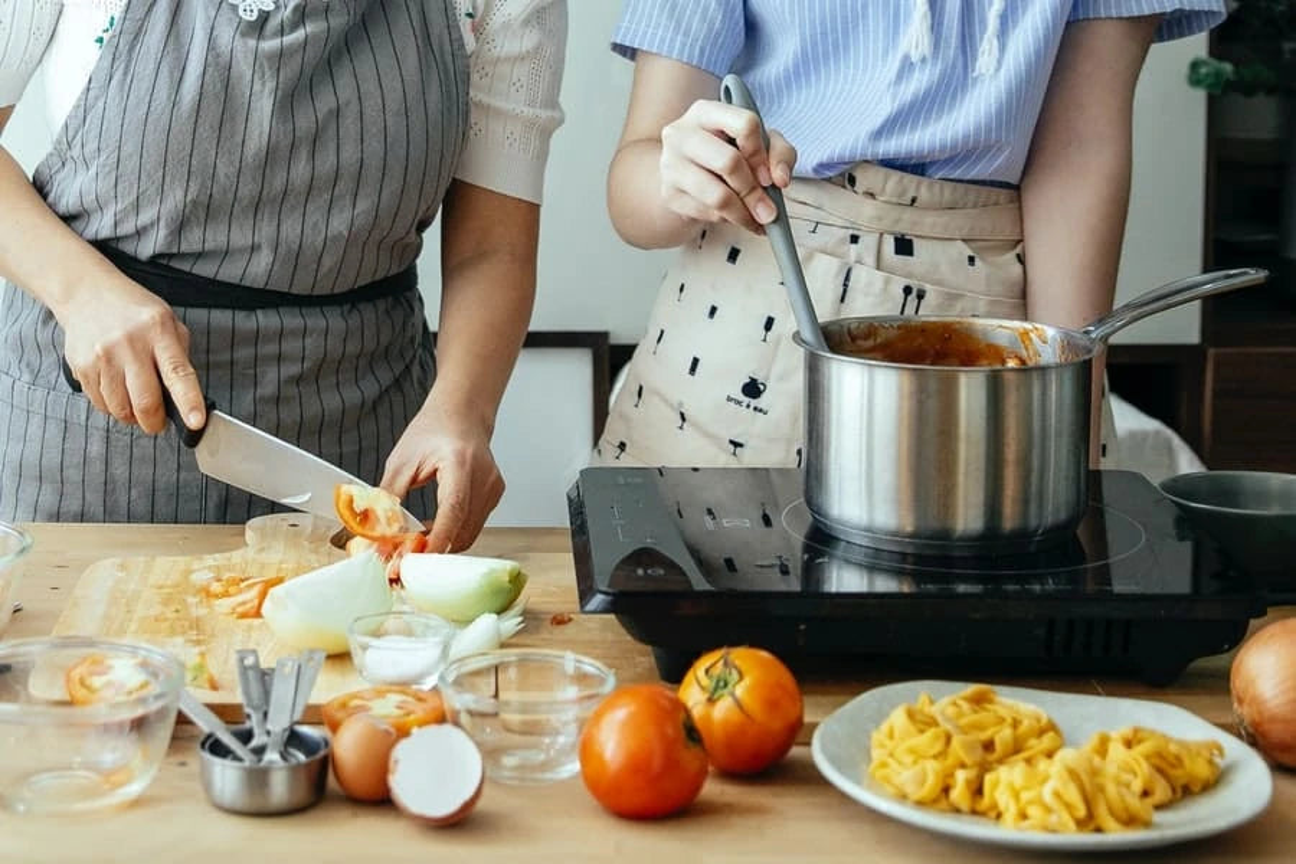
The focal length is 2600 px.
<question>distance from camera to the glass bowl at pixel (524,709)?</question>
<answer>It's 148.9 cm away.</answer>
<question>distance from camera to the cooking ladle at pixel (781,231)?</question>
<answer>It's 176.8 cm away.</answer>
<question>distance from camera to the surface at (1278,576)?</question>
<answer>It's 176.4 cm away.</answer>
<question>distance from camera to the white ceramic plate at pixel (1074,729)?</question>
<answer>It's 152.3 cm away.</answer>
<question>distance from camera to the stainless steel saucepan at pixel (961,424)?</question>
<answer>It's 158.2 cm away.</answer>
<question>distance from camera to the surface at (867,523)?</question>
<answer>It's 162.7 cm away.</answer>
